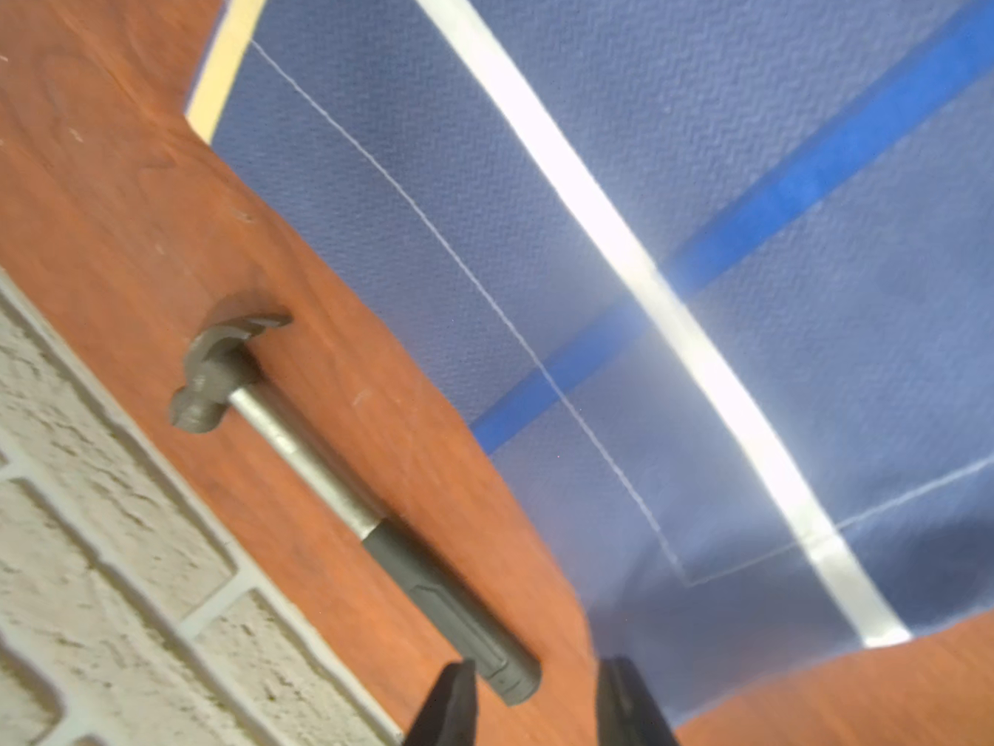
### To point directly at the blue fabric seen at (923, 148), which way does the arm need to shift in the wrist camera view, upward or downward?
Up

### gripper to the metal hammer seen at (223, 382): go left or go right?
Left

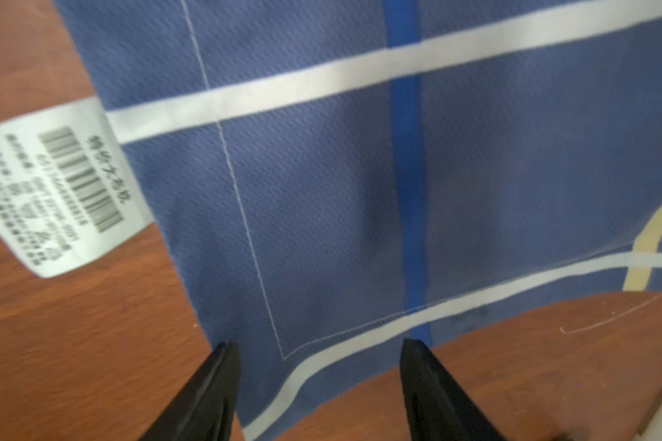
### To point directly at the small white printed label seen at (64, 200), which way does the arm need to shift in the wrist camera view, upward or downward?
Up

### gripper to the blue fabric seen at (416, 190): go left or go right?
Right

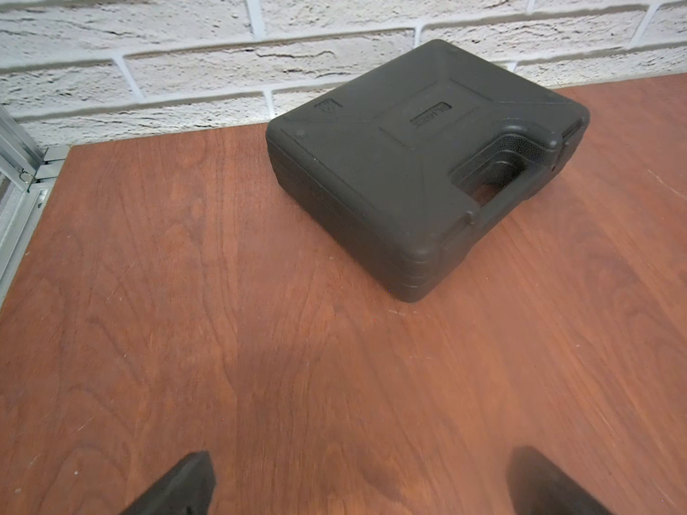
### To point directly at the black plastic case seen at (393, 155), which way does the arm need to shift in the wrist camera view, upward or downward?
Up

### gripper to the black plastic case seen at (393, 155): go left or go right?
Right

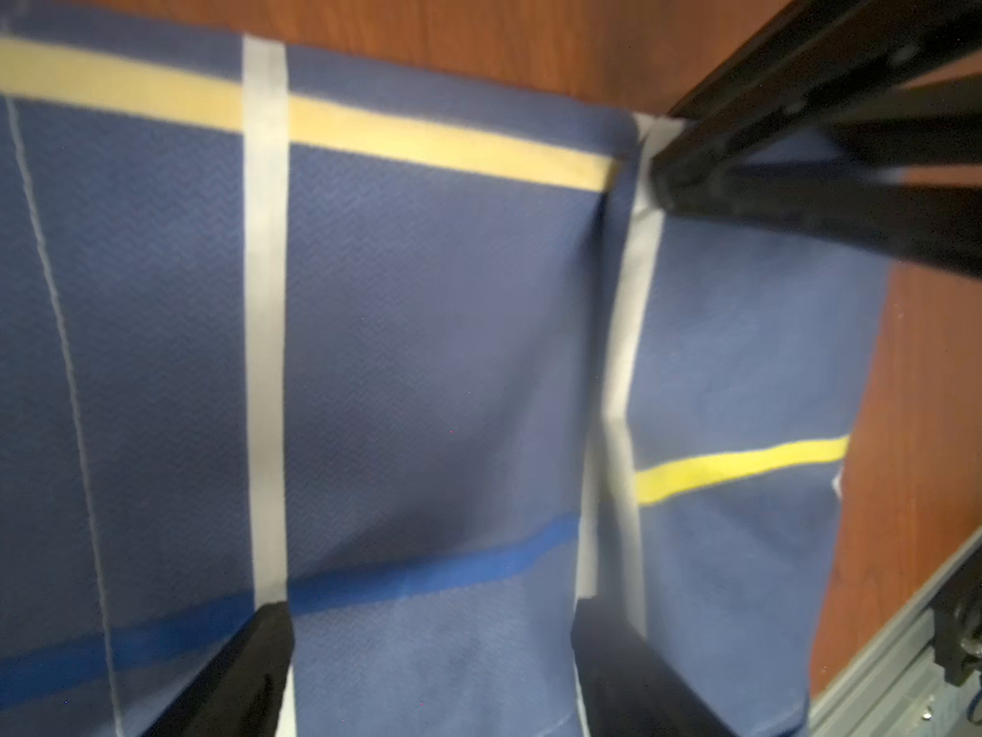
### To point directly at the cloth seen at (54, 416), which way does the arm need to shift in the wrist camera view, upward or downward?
Up

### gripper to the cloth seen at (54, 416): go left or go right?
Left

